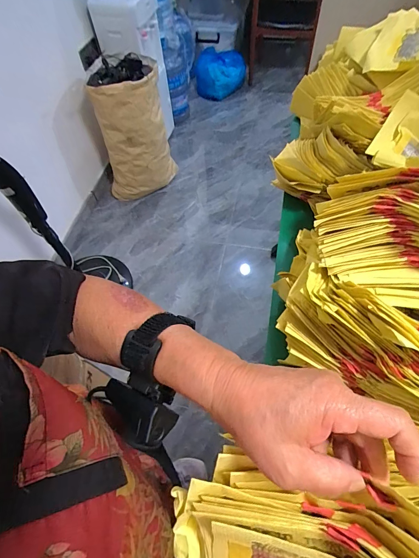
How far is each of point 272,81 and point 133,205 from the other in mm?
1536

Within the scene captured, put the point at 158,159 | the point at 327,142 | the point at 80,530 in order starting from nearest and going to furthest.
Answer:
the point at 80,530
the point at 327,142
the point at 158,159

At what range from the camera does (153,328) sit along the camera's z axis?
0.27 m

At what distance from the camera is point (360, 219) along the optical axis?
410 millimetres

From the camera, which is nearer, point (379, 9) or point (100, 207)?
point (379, 9)

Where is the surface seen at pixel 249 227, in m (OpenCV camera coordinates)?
(0.217, -0.278, 1.692)

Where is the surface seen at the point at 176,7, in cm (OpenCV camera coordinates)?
(-22.0, -183.4, 210.8)

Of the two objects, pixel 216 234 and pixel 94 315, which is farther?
pixel 216 234

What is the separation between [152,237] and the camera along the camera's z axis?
5.567ft

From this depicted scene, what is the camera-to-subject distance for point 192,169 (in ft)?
6.41

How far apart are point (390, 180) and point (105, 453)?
1.420ft

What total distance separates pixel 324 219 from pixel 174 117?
209.9 centimetres

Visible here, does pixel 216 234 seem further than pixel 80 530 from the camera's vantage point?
Yes

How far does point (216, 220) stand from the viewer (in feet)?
5.74

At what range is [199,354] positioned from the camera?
24.1 centimetres

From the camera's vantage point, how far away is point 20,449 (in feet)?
0.60

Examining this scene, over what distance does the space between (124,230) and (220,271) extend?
60.2cm

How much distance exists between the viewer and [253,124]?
2187mm

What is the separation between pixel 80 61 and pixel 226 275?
129.5 centimetres

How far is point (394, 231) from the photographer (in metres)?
0.38

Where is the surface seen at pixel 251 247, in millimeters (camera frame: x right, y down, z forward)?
(216, -165, 1624)

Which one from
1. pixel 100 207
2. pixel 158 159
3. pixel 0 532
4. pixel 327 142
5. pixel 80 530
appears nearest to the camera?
pixel 0 532

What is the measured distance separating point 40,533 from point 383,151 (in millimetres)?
624
